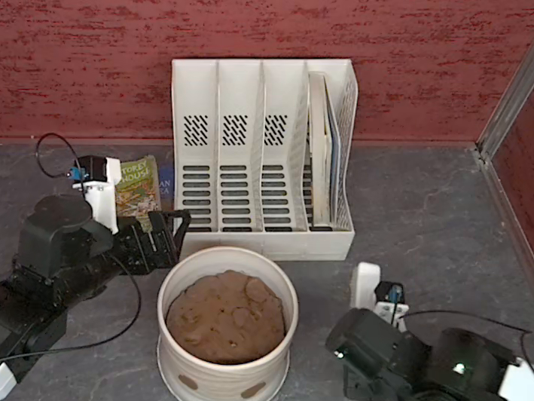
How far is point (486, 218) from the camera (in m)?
1.12
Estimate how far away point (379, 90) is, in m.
1.16
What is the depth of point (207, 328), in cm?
82.9
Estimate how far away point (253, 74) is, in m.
1.01
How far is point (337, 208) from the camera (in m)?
1.04
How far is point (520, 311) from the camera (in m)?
0.98
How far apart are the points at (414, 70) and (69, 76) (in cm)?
71.1
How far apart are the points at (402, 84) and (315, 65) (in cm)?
25.3
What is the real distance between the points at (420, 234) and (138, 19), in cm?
69.2
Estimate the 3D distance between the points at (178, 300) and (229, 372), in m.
0.18
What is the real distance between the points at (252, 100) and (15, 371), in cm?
69.9
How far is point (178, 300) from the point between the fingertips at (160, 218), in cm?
20.9
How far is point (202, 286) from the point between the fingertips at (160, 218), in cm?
21.4
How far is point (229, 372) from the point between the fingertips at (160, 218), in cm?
22.8
